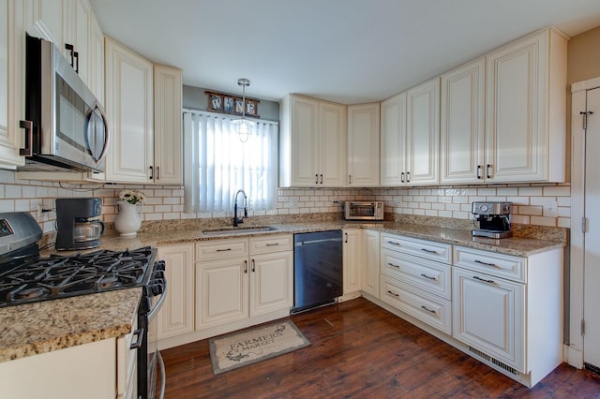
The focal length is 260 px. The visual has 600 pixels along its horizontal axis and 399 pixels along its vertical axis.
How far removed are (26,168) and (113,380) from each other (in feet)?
3.93

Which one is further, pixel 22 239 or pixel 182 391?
pixel 182 391

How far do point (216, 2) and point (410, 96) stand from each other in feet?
6.96

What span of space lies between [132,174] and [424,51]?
8.42 feet

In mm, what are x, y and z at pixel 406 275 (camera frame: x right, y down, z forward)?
(1046, 751, 2580)

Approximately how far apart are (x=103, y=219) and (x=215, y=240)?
1009mm

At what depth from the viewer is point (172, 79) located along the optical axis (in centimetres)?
239

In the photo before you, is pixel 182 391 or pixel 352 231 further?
pixel 352 231

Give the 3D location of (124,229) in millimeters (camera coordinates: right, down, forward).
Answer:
(-1495, 251, 2232)

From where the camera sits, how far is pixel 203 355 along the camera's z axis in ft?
6.91

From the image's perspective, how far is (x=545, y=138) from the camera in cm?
184

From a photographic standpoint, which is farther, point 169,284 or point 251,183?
point 251,183

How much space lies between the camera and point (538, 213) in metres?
2.10

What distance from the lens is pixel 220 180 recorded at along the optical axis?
9.59 feet

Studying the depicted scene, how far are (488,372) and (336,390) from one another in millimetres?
1127

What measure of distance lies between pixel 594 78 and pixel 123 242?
11.9 feet

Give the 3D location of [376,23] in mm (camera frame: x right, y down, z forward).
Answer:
(520, -1195, 1784)

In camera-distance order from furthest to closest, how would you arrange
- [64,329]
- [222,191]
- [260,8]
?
[222,191] > [260,8] > [64,329]

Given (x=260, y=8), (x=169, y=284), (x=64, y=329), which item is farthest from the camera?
(x=169, y=284)

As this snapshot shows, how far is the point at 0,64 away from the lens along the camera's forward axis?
781 millimetres

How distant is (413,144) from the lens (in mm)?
2820

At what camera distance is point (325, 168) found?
128 inches

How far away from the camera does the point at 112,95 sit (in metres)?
1.95
